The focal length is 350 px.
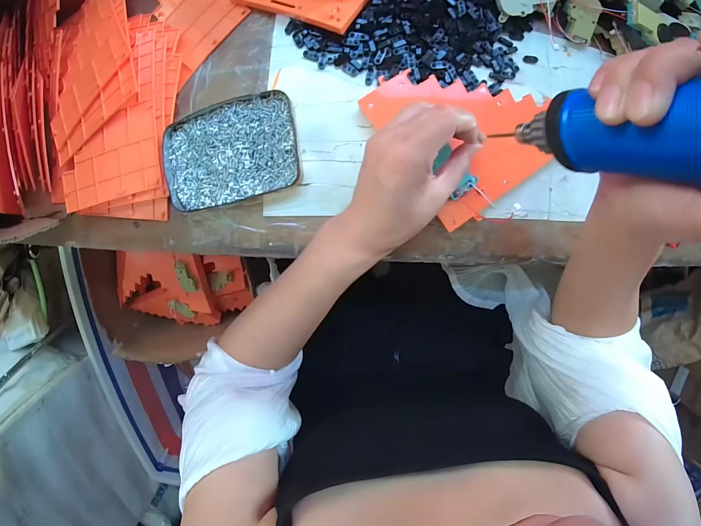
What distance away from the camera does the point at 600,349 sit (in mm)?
213

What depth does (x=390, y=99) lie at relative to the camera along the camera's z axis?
0.263 m

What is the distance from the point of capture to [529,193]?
29.5 centimetres

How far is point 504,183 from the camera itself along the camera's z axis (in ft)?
0.905

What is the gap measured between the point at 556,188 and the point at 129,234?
0.458m

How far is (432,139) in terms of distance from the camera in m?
0.192

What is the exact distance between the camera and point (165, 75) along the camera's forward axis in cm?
26.8

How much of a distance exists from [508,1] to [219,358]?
43.0 cm

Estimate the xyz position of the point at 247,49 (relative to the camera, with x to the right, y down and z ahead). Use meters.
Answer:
(-0.109, -0.205, 0.280)

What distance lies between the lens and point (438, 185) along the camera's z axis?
0.224m

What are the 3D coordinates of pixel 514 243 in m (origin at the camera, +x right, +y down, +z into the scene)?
(0.159, -0.018, 0.307)

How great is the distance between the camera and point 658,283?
2.316 ft

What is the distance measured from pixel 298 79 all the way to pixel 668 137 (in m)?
0.294

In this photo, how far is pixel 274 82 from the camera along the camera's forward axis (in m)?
0.287

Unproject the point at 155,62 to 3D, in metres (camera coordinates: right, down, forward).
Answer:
(-0.204, -0.191, 0.260)
